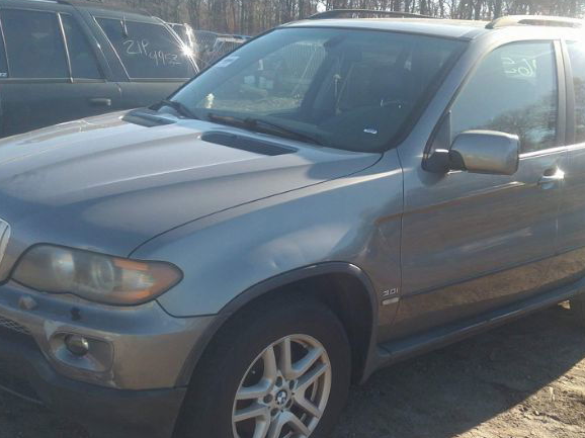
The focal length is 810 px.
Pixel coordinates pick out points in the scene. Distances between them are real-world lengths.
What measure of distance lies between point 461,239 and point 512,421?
1.00 m

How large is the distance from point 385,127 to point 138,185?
1.17m

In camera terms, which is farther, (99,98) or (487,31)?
(99,98)

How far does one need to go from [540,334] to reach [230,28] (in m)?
44.4

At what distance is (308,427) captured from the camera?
3.22m

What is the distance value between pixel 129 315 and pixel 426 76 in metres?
1.86

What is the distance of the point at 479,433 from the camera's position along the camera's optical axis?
12.4ft

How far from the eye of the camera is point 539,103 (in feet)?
13.7

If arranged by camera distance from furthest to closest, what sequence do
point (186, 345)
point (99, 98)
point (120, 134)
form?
point (99, 98) > point (120, 134) > point (186, 345)

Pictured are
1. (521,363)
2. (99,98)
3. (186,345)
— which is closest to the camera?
(186,345)

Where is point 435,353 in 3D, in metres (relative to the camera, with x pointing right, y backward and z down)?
(0.84, -4.67, 0.79)

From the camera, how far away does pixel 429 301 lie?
3607 millimetres

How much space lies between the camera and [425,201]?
11.4 feet

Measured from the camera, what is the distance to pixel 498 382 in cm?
438

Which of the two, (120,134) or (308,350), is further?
(120,134)

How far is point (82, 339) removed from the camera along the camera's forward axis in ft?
8.77

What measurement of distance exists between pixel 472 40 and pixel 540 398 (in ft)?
6.21

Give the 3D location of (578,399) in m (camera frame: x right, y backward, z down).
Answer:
(1.53, -4.24, 0.96)

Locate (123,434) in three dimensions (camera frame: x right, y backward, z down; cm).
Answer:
(-57, -271, 73)

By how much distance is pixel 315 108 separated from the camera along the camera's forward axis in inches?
153

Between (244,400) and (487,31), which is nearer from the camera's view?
(244,400)

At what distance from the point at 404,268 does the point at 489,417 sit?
108 cm

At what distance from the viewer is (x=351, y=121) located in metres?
3.70
